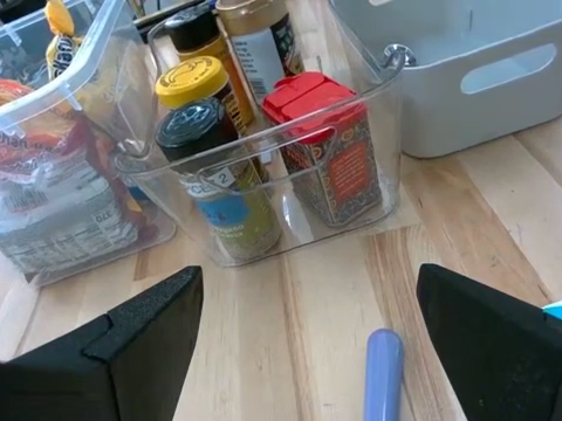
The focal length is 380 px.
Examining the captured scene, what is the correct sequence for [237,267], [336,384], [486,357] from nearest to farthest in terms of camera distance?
[486,357] < [336,384] < [237,267]

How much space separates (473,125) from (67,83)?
24.8 centimetres

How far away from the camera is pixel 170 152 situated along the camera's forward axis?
0.207m

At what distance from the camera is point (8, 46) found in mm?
376

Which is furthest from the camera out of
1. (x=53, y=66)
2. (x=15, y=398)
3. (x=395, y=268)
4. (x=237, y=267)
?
(x=53, y=66)

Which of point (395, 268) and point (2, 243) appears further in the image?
point (2, 243)

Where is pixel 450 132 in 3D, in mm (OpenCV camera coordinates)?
(114, -53, 257)

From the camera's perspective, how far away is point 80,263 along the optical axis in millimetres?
303

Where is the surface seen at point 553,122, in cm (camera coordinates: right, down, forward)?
(19.1, -6.2, 26.7)

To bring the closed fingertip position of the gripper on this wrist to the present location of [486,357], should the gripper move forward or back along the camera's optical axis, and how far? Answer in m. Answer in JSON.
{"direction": "back", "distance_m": 0.033}

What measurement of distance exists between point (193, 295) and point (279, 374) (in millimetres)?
134

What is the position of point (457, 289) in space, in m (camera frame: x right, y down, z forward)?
(0.040, 0.018, 0.087)

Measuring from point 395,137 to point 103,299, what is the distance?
24.0cm

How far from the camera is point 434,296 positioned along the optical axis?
0.096 metres

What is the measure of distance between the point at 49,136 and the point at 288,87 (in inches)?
5.79

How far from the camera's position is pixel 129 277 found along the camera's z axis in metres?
0.293

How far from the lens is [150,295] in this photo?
0.277ft

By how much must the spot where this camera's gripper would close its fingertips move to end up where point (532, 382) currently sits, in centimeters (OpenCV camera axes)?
(3.4, 0.9, -4.5)

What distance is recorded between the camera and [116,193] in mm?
272

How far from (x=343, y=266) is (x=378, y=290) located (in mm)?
28

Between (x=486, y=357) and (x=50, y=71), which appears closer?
(x=486, y=357)

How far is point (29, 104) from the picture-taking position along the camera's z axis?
191 millimetres

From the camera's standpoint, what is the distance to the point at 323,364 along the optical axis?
8.11 inches

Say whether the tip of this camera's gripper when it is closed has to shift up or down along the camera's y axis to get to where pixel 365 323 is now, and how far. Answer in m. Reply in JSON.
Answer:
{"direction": "down", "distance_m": 0.044}

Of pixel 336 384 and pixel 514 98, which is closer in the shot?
pixel 336 384

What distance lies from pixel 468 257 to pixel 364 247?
6.1cm

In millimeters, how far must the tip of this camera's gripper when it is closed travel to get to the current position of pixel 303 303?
131
